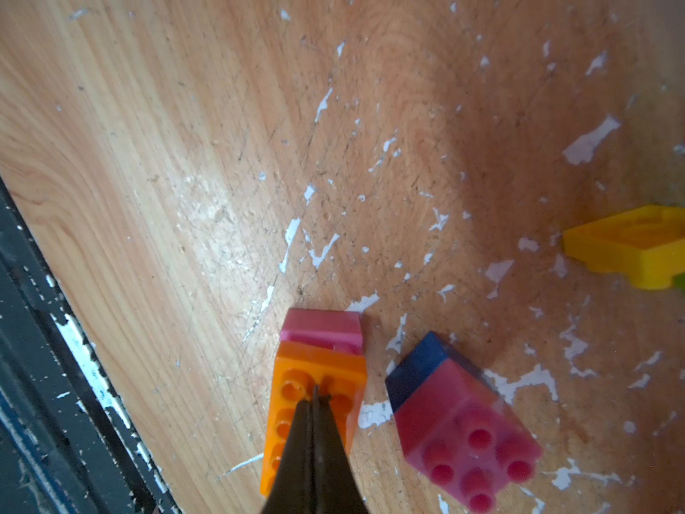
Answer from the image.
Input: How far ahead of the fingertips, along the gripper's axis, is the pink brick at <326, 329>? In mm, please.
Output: 25 mm forward.
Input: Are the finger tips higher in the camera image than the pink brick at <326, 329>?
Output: No.
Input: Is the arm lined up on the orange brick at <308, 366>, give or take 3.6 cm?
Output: yes
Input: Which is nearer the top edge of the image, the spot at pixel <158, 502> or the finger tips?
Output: The finger tips.
